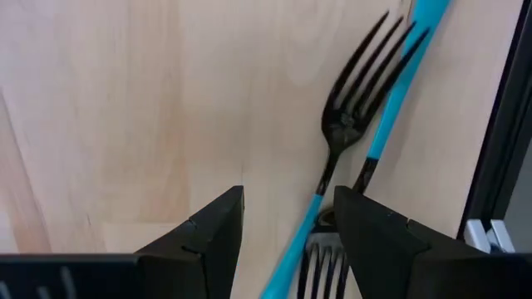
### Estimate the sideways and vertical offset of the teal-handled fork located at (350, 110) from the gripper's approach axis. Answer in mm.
27 right / 31 up

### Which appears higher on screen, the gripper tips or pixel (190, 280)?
The gripper tips

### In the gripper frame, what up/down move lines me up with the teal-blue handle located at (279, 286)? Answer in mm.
68 down

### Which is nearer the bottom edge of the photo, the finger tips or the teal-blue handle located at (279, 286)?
The teal-blue handle located at (279, 286)

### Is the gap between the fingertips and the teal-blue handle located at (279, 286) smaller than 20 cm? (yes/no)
Yes

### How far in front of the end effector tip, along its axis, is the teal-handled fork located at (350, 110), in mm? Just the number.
25

